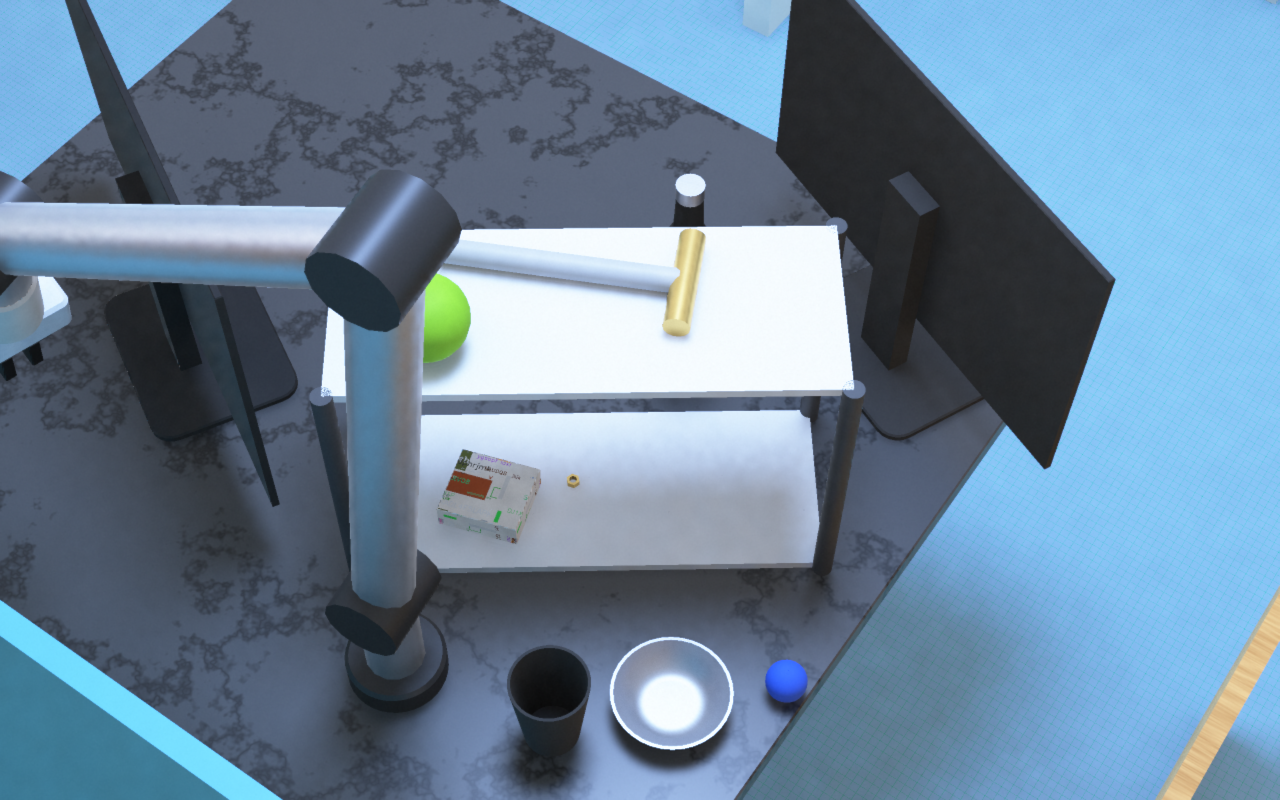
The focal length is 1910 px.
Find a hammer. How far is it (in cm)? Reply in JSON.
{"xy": [604, 271], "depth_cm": 180.0}
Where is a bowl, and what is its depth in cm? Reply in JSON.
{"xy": [671, 693], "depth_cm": 193.5}
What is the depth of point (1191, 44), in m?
3.495
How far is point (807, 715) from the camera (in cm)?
272.4
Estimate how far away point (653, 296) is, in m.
1.813
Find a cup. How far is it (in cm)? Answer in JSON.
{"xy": [549, 696], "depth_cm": 191.3}
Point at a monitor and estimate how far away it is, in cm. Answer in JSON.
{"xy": [169, 334], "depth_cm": 209.1}
